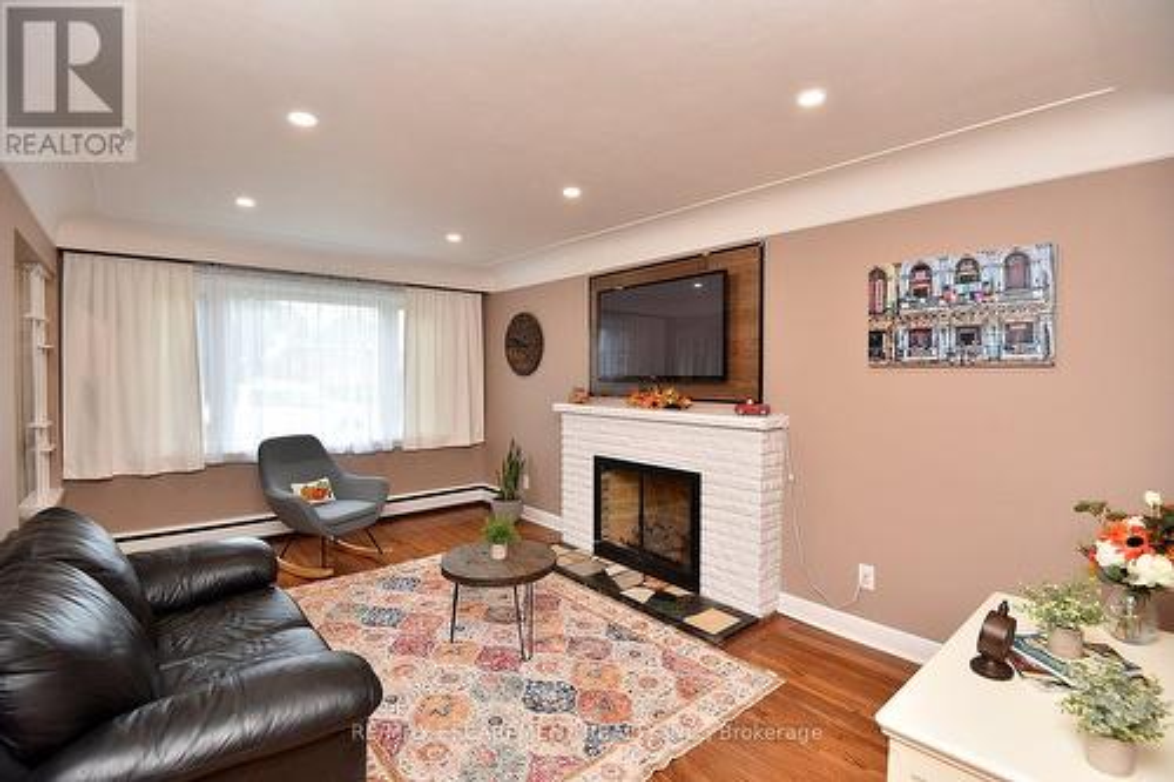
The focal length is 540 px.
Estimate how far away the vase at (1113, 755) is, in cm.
109.0
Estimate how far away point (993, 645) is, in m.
1.440
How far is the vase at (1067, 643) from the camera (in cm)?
153.4
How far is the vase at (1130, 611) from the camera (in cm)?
161.4
